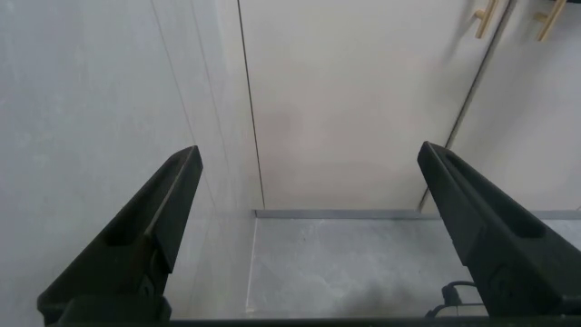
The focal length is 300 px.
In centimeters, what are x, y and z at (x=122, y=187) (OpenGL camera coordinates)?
(-11.7, -1.4, -20.5)

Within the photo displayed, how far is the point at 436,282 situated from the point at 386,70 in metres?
0.54

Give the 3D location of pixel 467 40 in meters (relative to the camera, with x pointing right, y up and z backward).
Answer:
(0.302, 0.215, -0.493)

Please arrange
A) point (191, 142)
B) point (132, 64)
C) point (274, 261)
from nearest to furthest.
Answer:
point (132, 64) < point (191, 142) < point (274, 261)

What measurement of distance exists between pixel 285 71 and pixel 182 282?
0.38m

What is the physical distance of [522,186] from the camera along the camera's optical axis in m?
0.76

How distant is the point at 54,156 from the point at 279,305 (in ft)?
2.12

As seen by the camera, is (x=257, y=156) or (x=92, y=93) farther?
(x=257, y=156)

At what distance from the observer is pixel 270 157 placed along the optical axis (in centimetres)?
69.8

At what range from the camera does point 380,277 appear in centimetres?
74.4

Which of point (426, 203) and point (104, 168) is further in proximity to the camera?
point (426, 203)

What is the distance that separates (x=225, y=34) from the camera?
0.47m

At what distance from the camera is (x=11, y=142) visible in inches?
4.99

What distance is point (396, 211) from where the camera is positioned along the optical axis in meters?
0.87

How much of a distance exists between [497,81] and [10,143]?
26.71 inches

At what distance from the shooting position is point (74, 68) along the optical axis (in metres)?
0.16

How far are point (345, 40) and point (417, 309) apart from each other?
618mm

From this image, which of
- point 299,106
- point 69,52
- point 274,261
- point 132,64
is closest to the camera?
point 69,52

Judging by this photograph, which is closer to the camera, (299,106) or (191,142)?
(191,142)

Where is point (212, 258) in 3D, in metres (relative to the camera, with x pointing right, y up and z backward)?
(-0.109, -0.130, -0.423)

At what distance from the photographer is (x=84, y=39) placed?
0.17 m

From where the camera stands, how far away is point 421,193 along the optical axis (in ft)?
2.56

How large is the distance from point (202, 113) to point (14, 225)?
251 mm
